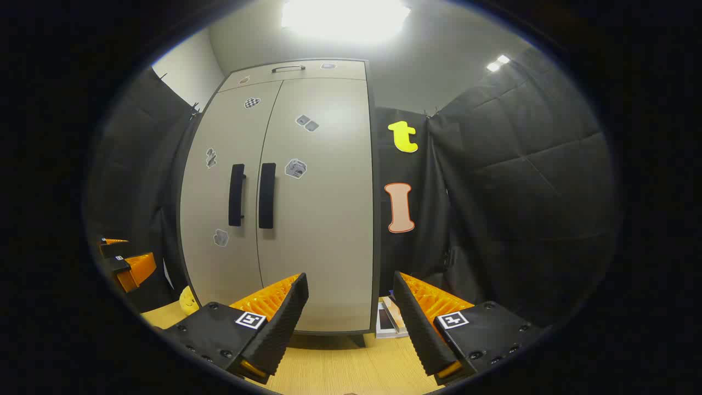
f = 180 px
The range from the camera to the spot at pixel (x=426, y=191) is 96.3 centimeters.
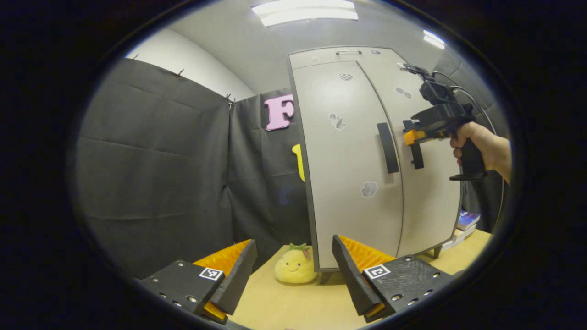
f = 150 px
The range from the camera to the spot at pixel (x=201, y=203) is 92.5 centimeters.
